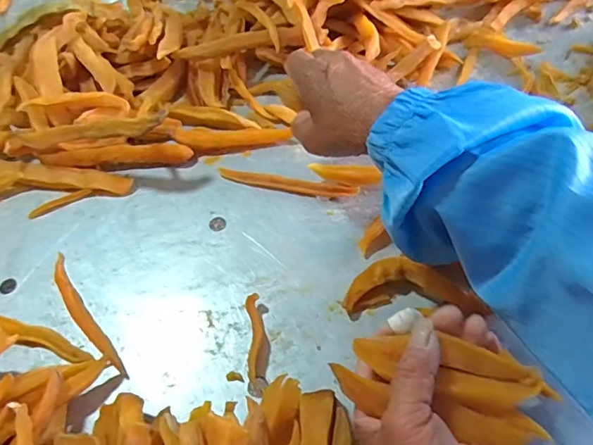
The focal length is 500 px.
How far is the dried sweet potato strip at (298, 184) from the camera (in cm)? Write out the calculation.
Edges: (220, 174), (356, 193)
Real size: about 13.0 cm
Size in pixels = sqrt((356 - 220)^2 + (193 - 174)^2) = 137 px
Distance = focal length * real size / size in pixels = 500 * 13.0 / 137 = 47.4 cm
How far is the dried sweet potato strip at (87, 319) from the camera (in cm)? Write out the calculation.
Edges: (57, 255), (125, 378)
Real size: about 11.6 cm
Size in pixels = sqrt((125 - 57)^2 + (378 - 255)^2) = 141 px
Distance = focal length * real size / size in pixels = 500 * 11.6 / 141 = 41.1 cm
